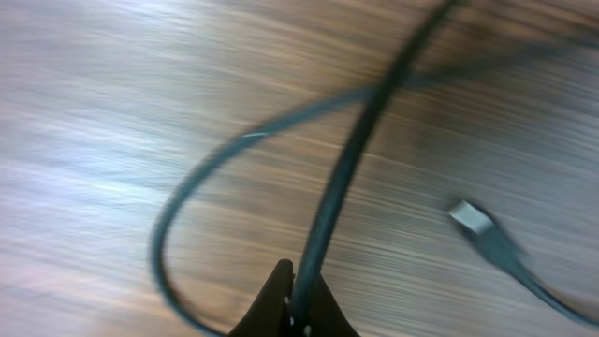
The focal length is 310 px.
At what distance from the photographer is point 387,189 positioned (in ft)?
0.355

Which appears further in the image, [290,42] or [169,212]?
[169,212]

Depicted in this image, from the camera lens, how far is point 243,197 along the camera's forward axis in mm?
110

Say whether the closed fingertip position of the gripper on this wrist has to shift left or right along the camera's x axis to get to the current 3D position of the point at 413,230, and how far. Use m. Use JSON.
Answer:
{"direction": "right", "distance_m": 0.044}

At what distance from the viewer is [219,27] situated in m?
0.087

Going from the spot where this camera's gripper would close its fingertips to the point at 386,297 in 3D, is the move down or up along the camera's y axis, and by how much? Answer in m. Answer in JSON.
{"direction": "down", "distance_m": 0.021}

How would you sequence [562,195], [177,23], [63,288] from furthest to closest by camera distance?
1. [63,288]
2. [562,195]
3. [177,23]

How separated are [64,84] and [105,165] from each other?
0.093ft

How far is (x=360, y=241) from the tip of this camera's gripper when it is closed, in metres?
0.034

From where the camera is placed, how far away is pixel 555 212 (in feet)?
0.364

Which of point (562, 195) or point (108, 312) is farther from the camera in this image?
point (108, 312)

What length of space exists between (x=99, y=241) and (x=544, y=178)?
6.61 inches

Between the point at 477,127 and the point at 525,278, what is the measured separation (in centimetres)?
7.3

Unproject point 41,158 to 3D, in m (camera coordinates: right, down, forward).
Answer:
(-0.090, -0.004, 0.105)

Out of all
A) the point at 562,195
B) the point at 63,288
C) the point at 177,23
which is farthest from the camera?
the point at 63,288

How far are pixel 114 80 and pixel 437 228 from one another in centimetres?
12.3

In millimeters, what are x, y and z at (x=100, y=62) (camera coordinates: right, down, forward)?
(-61, -33, 91)

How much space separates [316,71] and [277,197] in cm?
4.6

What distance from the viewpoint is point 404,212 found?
0.367 feet

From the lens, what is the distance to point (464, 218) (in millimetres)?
113

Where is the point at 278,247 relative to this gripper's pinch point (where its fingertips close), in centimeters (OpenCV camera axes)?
(-0.8, -0.3, 2.4)

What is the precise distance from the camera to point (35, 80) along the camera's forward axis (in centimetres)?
9.4

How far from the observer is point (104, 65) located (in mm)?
92

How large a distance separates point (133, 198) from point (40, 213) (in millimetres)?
38

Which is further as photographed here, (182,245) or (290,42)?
(182,245)

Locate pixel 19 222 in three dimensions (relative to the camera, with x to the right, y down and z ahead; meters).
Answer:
(-0.109, 0.021, 0.117)

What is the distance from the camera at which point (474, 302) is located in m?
0.131
